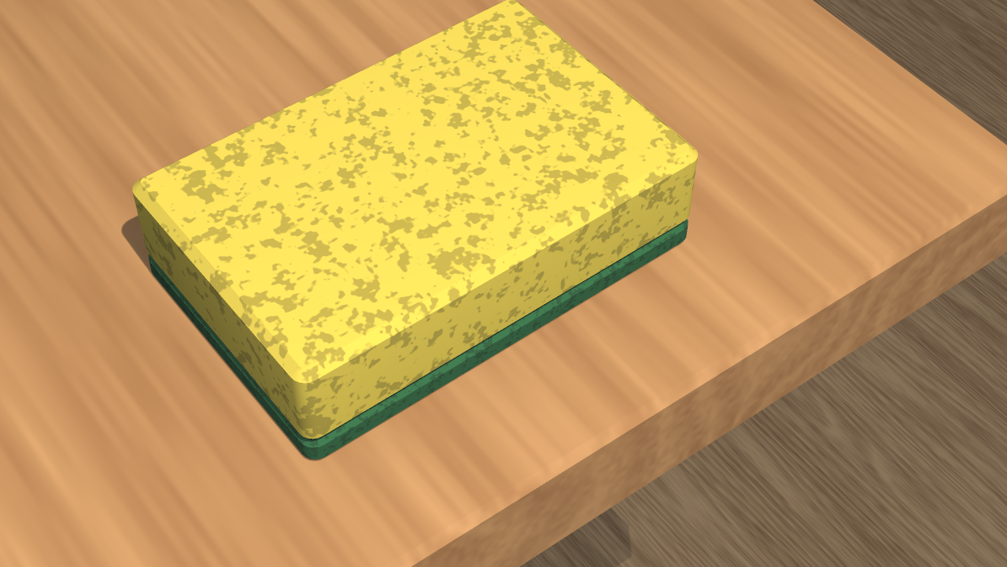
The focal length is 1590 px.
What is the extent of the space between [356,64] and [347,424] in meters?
0.112

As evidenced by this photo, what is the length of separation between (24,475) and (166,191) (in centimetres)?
6.2

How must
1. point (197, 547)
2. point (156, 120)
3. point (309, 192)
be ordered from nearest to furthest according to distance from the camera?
point (197, 547) → point (309, 192) → point (156, 120)

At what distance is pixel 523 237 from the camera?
12.42 inches

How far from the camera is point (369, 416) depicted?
315 mm

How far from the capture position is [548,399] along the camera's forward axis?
324 mm

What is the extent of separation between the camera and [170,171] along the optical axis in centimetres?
32.7

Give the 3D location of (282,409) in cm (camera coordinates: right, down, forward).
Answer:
(-4.3, 2.4, 31.0)

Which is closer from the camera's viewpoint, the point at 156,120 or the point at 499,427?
the point at 499,427

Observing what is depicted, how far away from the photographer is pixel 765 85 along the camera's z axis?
0.387 m

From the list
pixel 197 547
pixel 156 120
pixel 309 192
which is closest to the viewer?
pixel 197 547

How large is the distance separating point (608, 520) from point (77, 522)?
0.989 m

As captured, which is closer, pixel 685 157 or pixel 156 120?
pixel 685 157

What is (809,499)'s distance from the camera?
1.283 metres

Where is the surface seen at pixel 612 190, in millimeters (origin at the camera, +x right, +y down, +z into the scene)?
(22, -19, 324)

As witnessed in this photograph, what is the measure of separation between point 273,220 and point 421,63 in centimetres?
5.5

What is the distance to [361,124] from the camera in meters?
0.336

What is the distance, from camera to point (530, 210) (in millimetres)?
320

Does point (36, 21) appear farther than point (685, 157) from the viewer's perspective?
Yes

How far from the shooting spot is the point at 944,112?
1.250ft

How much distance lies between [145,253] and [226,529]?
2.95 inches

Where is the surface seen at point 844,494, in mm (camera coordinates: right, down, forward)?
(275, 170, 1287)
